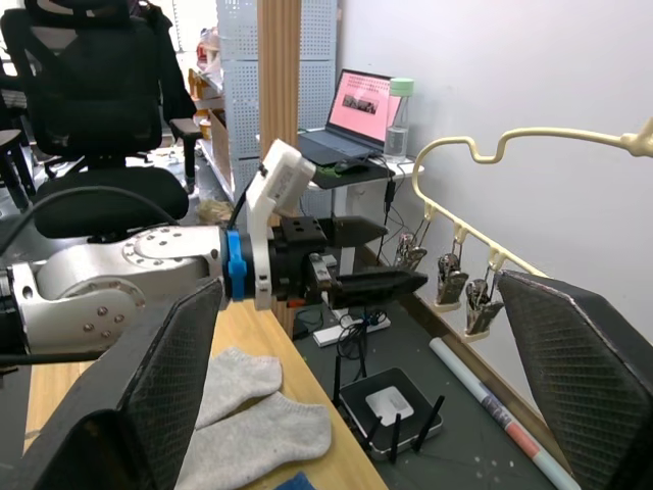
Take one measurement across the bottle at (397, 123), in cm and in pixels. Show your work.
Actual span ≈ 26.1 cm
Edge pixels: (394, 162), (402, 78)
Span in pixels = √((402 − 394)² + (162 − 78)²) = 84 px
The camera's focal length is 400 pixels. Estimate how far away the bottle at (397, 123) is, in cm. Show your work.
Distance = focal length × actual span ÷ span in pixels = 400 × 26.1 ÷ 84 = 124.3 cm
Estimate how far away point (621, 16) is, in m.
0.784
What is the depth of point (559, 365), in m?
0.080
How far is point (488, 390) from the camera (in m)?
1.248
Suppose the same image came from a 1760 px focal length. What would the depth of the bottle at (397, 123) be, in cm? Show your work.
Distance = focal length × actual span ÷ span in pixels = 1760 × 26.1 ÷ 84 = 546.9 cm
